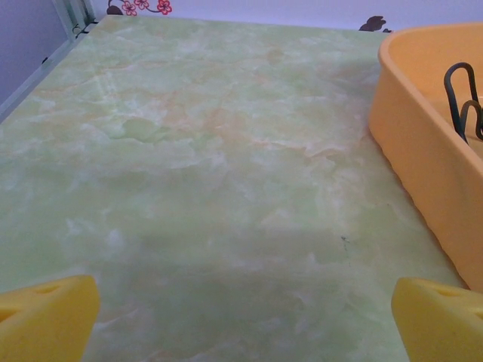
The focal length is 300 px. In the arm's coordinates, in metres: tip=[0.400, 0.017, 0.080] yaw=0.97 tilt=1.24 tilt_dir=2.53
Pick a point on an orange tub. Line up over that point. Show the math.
Orange tub: pixel (438, 167)
Spot straight below the gripper: (241, 330)
Offset right in the picture ≈ 0.106 m
Offset up in the picture ≈ 0.074 m
Picture right, in the arm's axes = (cos(yaw), sin(yaw)) = (cos(0.97), sin(0.97)) = (0.565, 0.825)
Picture up, in the arm's axes = (-sin(yaw), cos(yaw)) = (-0.825, 0.565)
Move = offset right × picture right + offset up × picture up = 0.106 × (0.565, 0.825) + 0.074 × (-0.825, 0.565) = (-0.001, 0.129) m
New position = tip + move = (0.400, 0.017) + (-0.001, 0.129) = (0.399, 0.146) m
Distance to move = √((-0.001)² + 0.129²) = 0.129 m
Lined up before moving (within 0.02 m)? 0.129 ≥ 0.02, so no
